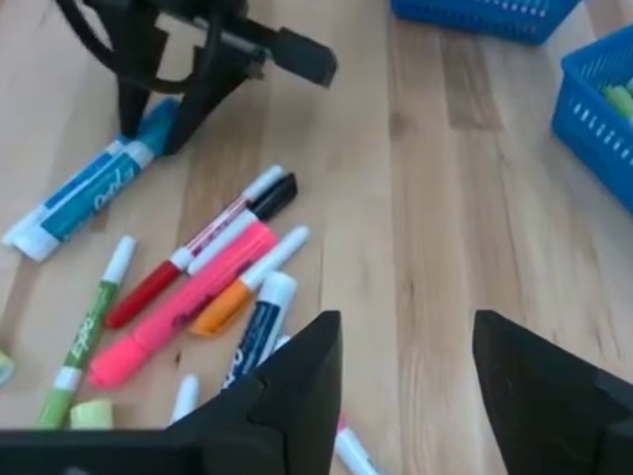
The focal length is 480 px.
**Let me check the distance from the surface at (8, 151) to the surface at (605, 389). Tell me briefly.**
It comes to 367 millimeters.

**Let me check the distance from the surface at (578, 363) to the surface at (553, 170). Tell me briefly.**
It comes to 279 millimeters.

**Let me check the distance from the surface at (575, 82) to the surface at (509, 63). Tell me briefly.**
It comes to 84 millimeters.

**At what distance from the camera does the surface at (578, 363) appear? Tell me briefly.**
73 millimeters or so.

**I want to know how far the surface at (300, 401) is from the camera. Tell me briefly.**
Roughly 66 millimeters.

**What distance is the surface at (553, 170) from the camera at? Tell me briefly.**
316 millimeters from the camera.

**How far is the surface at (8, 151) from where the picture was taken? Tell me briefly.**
329 millimeters from the camera.

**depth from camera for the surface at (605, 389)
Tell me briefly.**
Roughly 64 millimeters.

